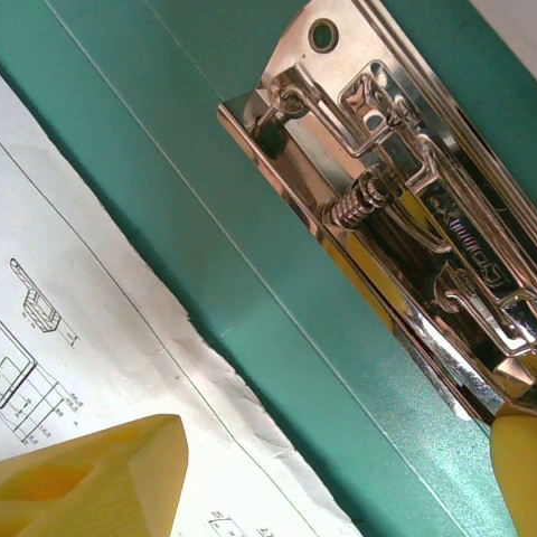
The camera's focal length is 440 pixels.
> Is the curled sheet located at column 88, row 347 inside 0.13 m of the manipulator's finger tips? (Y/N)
Y
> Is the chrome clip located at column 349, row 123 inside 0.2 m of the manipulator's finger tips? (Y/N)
Y
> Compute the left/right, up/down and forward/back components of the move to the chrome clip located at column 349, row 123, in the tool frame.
right 0.001 m, up 0.061 m, forward 0.018 m
